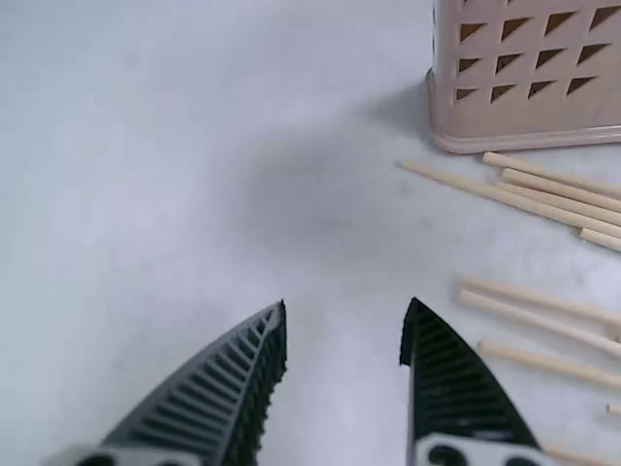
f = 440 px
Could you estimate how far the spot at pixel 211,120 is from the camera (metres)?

About 0.273 m

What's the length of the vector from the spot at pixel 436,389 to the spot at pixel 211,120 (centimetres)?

About 22.7 cm

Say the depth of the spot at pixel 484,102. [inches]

About 7.8 in

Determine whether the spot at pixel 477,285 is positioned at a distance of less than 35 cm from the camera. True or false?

True

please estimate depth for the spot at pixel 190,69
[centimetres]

About 30.2 cm

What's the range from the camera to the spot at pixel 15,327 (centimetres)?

About 23.0 cm

